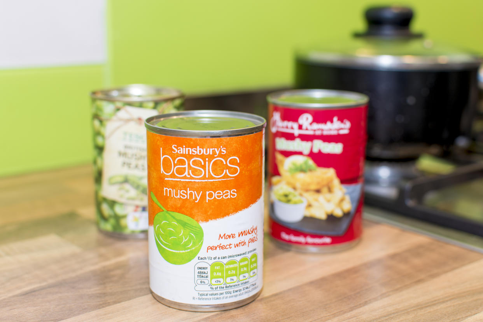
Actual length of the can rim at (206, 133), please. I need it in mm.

75

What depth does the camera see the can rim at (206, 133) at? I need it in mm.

480

